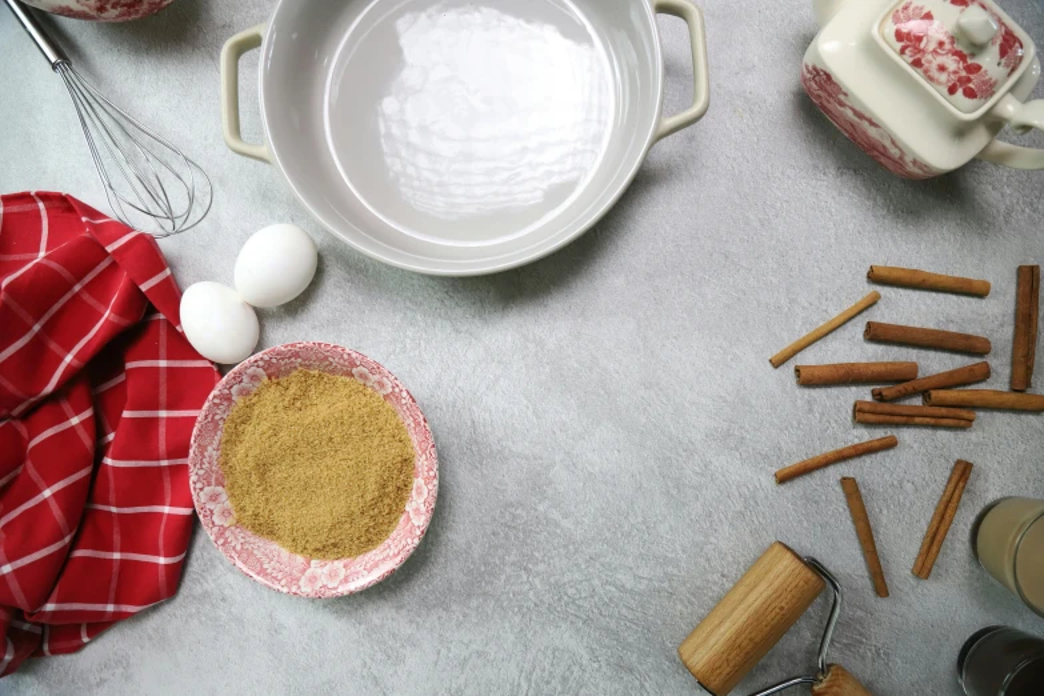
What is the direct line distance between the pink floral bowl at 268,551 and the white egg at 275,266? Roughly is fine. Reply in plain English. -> Measured point to point, the pink floral bowl at 268,551 and the white egg at 275,266 are 7 in apart.
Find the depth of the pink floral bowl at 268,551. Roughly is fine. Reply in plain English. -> The estimated depth of the pink floral bowl at 268,551 from the camera is 23 in.
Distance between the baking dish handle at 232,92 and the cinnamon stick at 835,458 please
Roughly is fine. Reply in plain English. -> In the real scene, the baking dish handle at 232,92 and the cinnamon stick at 835,458 are separated by 17 in, point to point.
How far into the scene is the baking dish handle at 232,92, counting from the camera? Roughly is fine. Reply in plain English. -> The baking dish handle at 232,92 sits 23 in from the camera.
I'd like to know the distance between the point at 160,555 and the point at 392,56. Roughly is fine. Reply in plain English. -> The actual distance between the point at 160,555 and the point at 392,56 is close to 14 in.
